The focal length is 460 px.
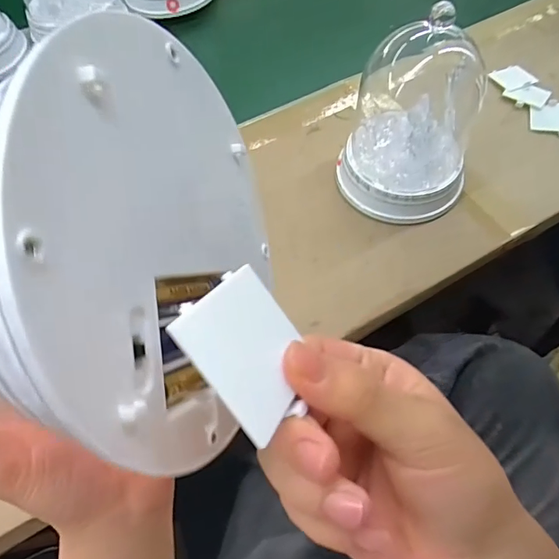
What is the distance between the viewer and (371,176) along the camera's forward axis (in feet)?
1.79

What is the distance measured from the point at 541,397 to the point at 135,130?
1.455 feet

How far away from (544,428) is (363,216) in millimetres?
297

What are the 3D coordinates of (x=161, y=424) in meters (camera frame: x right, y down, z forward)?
(-0.038, 0.047, 0.148)

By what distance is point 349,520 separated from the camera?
0.15 m

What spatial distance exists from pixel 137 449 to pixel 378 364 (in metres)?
0.11

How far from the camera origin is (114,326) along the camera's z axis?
0.430ft

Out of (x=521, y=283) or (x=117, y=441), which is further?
(x=521, y=283)

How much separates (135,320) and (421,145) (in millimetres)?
455

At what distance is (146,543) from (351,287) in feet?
1.10

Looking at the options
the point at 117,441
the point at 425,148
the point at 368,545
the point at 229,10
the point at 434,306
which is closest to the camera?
the point at 117,441

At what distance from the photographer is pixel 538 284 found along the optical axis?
1.24m

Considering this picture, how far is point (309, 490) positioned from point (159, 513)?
0.13 m

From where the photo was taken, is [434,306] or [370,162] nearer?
[370,162]

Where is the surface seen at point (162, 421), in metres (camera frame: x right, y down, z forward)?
(-0.038, 0.046, 0.149)

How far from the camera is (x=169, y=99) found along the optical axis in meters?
0.17

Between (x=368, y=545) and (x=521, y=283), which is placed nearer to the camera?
(x=368, y=545)

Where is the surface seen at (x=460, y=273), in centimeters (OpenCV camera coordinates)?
(20.2, -0.6, 51.4)

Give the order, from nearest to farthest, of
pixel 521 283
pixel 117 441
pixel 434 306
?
1. pixel 117 441
2. pixel 434 306
3. pixel 521 283

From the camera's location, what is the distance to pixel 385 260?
52.6cm

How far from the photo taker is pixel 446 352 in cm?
48.7

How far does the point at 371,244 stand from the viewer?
544 mm

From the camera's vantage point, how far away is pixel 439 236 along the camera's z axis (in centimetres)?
53.4
